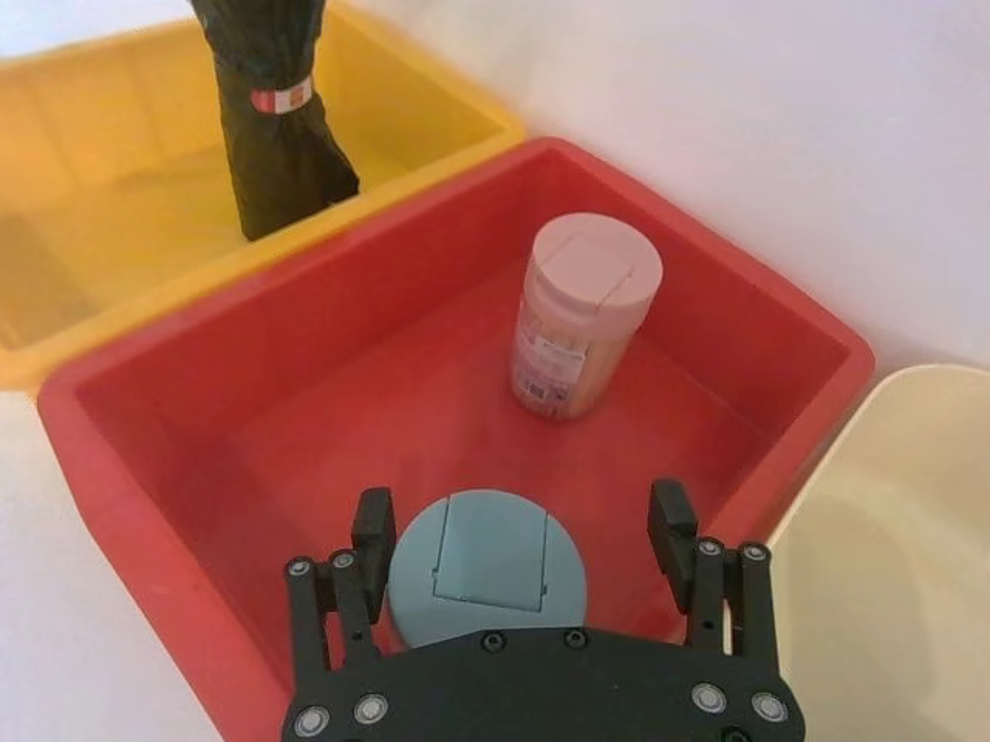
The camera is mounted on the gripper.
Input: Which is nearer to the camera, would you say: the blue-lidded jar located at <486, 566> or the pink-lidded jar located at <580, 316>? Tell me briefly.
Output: That would be the blue-lidded jar.
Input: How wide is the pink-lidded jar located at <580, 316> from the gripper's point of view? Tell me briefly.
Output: Approximately 1.8 inches.
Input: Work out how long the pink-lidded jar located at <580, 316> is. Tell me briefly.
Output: Estimated 3.5 inches.
